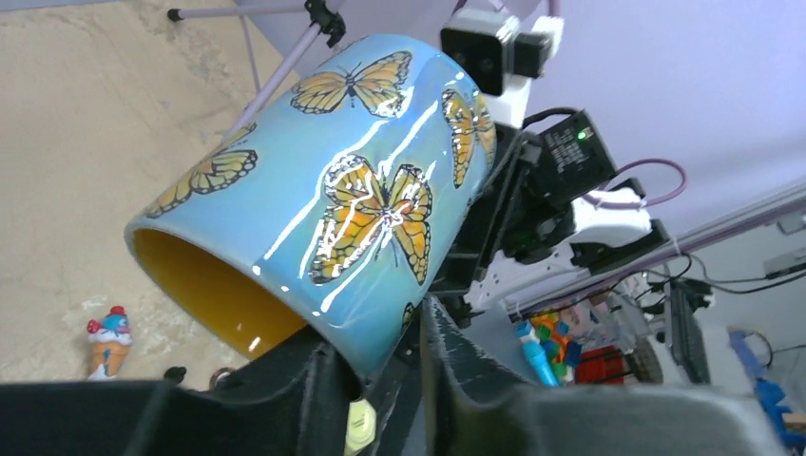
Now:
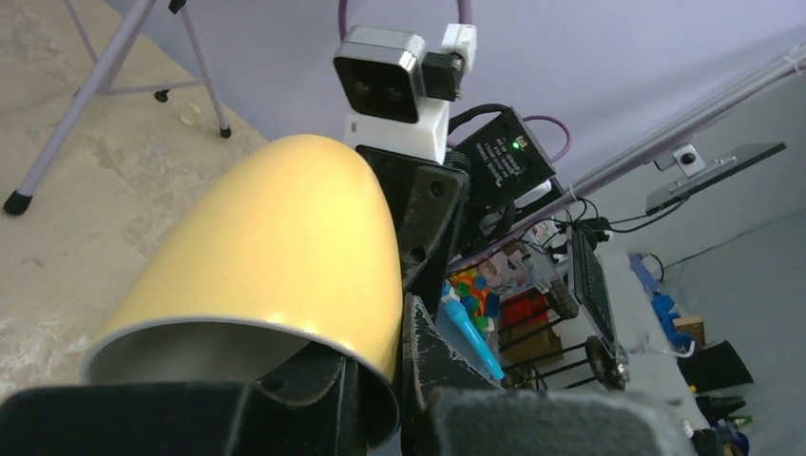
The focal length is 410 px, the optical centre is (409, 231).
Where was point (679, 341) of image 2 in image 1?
[790, 441]
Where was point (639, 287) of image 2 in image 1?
[739, 368]
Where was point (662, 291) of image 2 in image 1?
[770, 378]
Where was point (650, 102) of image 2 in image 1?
[778, 160]
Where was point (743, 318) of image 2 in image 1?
out of view
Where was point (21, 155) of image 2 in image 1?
[194, 154]
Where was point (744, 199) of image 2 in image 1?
out of view
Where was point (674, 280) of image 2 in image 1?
[786, 368]
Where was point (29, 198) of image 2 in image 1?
hidden
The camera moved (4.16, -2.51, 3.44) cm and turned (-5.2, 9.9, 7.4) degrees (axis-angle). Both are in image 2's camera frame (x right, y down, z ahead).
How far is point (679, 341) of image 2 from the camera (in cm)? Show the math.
In image 1: (790, 441)
Lens distortion: small
With the camera's turn undone = (790, 441) rotated by (5.2, -9.9, -7.4) degrees = (683, 335)
Parallax in y = 335 - 341 = -6 px, too small to triangulate
Estimated depth ~ 241.1 cm
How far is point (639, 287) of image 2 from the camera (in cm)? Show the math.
In image 1: (739, 368)
Lens distortion: small
With the camera's turn undone = (739, 368) rotated by (5.2, -9.9, -7.4) degrees = (641, 282)
Parallax in y = 282 - 287 = -5 px, too small to triangulate
Estimated depth ~ 268.4 cm
